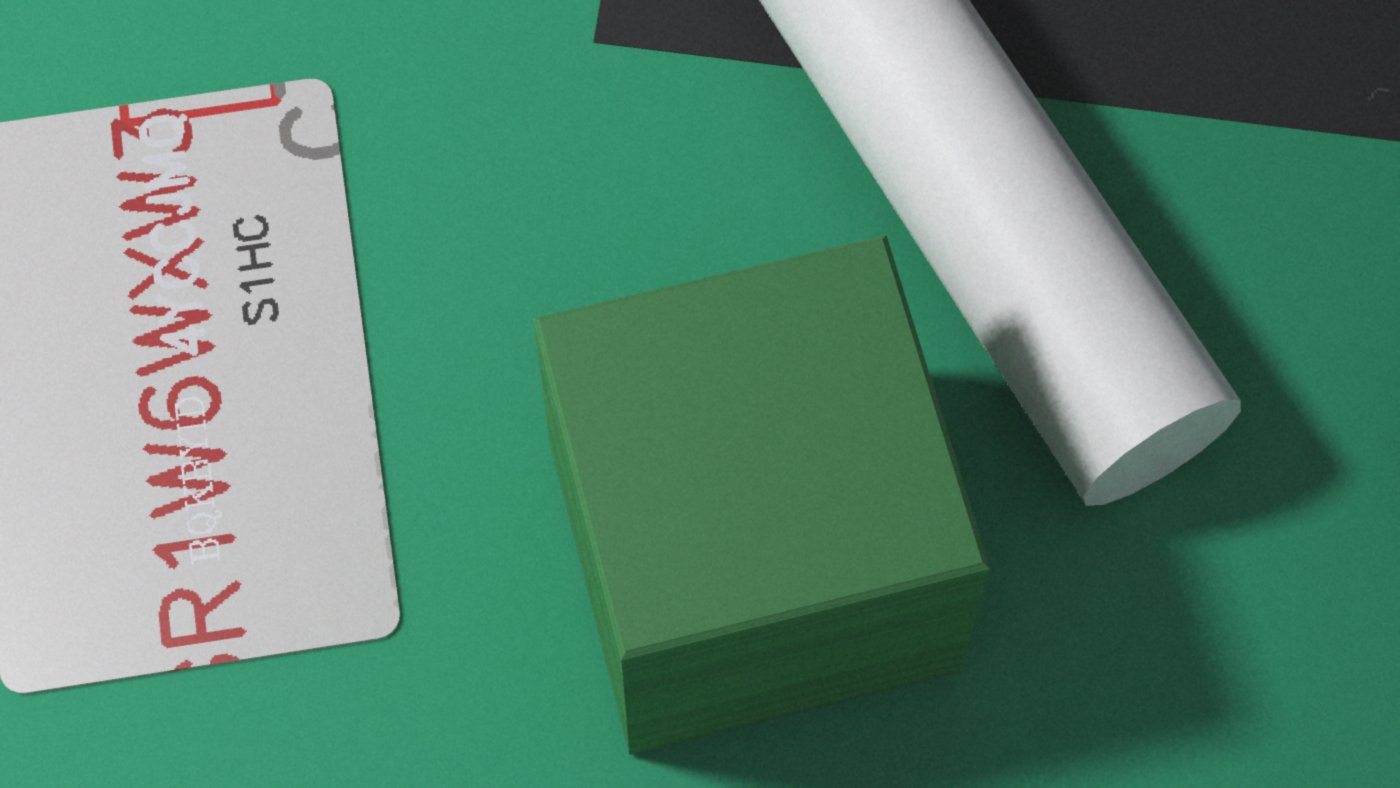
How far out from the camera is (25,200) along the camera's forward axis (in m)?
0.418

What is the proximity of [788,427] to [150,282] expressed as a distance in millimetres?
107

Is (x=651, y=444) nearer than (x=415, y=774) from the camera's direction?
Yes

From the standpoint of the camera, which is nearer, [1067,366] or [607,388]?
[607,388]

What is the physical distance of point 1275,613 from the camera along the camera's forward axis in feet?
1.299

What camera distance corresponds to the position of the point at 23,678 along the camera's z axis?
392 mm

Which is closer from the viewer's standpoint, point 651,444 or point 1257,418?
point 651,444

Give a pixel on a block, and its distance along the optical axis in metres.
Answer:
(760, 492), 0.354 metres

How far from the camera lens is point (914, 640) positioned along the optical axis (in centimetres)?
37.2

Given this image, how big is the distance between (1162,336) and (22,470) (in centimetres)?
15.7

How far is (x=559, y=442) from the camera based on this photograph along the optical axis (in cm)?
37.3

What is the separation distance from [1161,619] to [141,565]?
0.139m

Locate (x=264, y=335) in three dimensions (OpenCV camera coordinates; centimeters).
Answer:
(-6.1, -0.8, 41.0)

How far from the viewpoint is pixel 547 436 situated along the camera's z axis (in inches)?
15.96

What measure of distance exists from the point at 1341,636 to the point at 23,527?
0.180 metres

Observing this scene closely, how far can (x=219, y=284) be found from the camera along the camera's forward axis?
1.355 ft

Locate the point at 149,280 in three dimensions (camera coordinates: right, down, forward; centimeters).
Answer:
(-7.8, -1.6, 41.3)

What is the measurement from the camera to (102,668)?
0.392 metres
